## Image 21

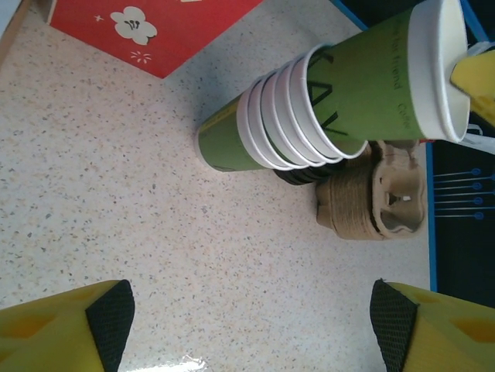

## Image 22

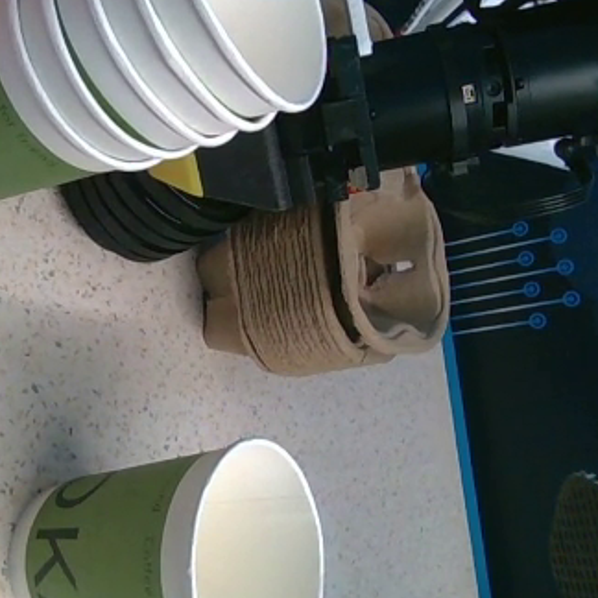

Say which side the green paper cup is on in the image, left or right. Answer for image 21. Right
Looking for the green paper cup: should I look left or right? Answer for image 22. Left
